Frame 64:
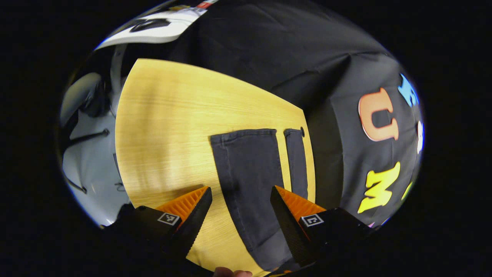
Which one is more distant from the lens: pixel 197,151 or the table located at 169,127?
pixel 197,151
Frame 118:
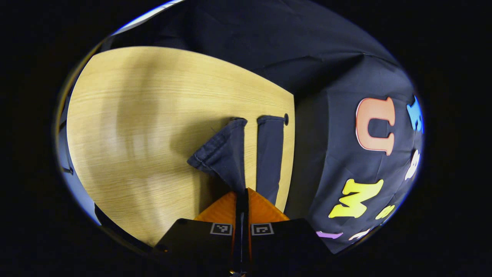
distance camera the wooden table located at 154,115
About 12.9 centimetres from the camera.
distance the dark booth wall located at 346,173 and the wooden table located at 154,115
Just about 75.0 centimetres.
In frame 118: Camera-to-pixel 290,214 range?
71.2 centimetres from the camera.
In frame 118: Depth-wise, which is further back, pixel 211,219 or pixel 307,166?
Pixel 307,166 lies farther out.
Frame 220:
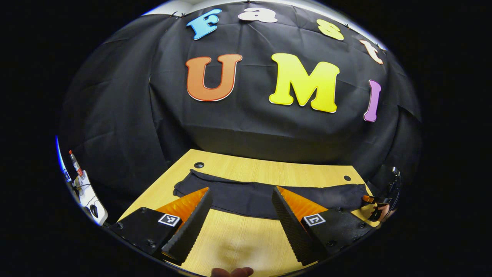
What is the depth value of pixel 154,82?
52.0 centimetres or so.
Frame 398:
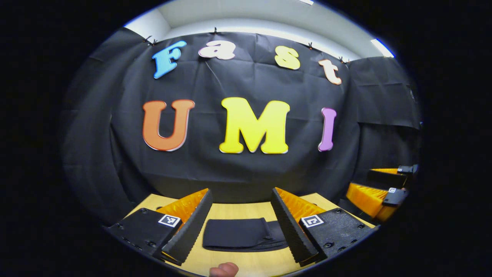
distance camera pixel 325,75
About 65.2 centimetres.
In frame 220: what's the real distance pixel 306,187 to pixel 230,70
They're about 70.9 centimetres apart.
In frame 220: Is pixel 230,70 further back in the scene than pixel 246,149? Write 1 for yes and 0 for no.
0
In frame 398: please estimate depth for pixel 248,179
I'd say 61.5 centimetres.
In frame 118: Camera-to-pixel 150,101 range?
Looks like 12.1 centimetres.
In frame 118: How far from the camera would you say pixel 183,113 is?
Approximately 16.6 centimetres.
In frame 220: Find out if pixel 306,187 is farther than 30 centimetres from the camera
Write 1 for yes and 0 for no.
1
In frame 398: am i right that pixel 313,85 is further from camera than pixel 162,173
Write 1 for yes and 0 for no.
1
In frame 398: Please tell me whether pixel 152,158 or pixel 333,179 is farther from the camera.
Probably pixel 333,179.
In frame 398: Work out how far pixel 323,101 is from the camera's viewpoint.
Close to 65.7 centimetres.
